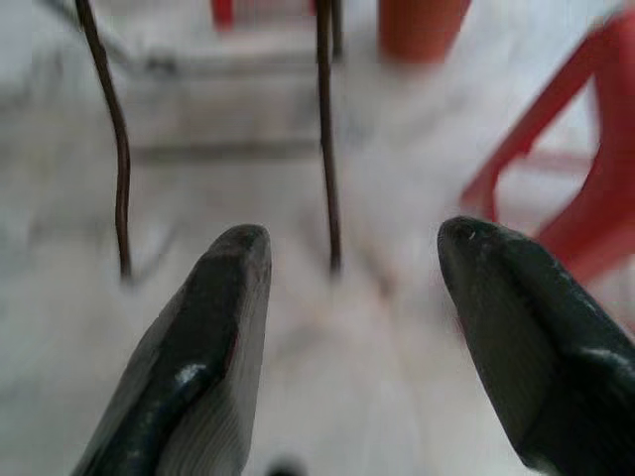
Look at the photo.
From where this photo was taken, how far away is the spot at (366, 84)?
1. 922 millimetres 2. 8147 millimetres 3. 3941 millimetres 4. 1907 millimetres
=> 1.
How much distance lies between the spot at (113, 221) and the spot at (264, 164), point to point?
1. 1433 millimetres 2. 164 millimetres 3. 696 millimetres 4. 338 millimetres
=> 4.
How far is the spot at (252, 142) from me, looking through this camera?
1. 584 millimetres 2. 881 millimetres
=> 2.
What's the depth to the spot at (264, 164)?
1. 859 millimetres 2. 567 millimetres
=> 1.
